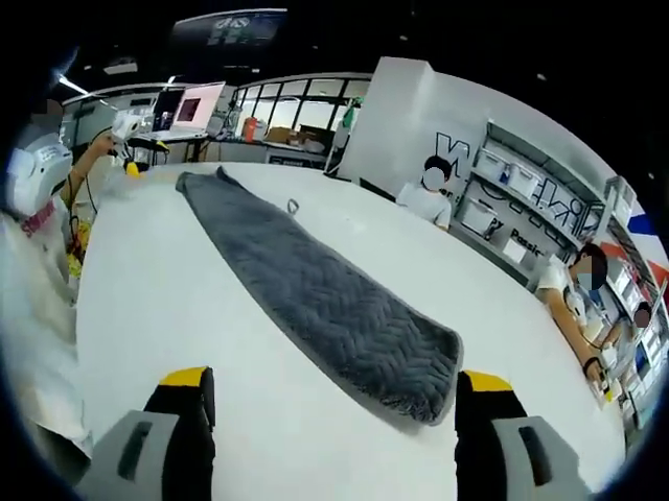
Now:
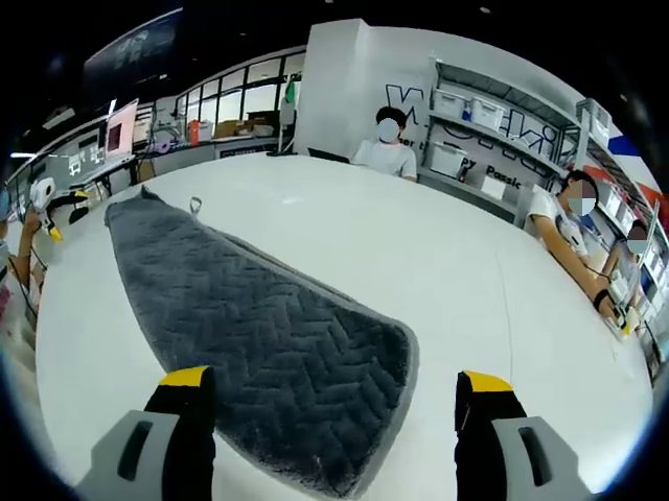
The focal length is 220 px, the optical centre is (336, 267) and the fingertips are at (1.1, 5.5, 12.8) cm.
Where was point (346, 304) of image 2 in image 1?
[417, 313]
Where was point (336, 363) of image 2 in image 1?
[415, 346]
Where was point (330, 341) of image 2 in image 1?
[410, 333]
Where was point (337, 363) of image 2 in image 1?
[416, 347]
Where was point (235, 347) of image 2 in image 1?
[352, 324]
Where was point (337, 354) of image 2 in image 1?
[415, 341]
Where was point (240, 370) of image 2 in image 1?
[359, 339]
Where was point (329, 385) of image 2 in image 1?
[413, 358]
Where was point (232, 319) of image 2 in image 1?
[345, 305]
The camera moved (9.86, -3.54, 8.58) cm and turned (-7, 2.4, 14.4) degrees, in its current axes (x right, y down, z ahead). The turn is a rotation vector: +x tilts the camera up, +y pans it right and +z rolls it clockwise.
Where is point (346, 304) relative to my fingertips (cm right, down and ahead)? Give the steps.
Same point in image 1: (417, 313)
Lens distortion: too large to triangulate
Estimated depth: about 20.8 cm
Right of the camera = (x - centre x) * depth / focal length = (346 - 336) * 20.8 / 220 = 0.9 cm
Down from the camera = (y - centre y) * depth / focal length = (304 - 267) * 20.8 / 220 = 3.5 cm
From the fingertips = (right, down, depth) - fingertips = (0.9, 3.5, 20.8) - (1.1, 5.5, 12.8) = (-0.2, -2.0, 8.0) cm
Would the fingertips close on that exact spot? no
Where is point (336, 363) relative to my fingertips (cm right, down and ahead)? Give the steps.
Same point in image 1: (415, 346)
Lens distortion: too large to triangulate
Estimated depth: about 15.7 cm
Right of the camera: about 0.0 cm
Down from the camera: about 7.4 cm
From the fingertips = (right, down, depth) - fingertips = (0.0, 7.4, 15.7) - (1.1, 5.5, 12.8) = (-1.1, 1.9, 2.9) cm
Would the fingertips close on that exact spot? no
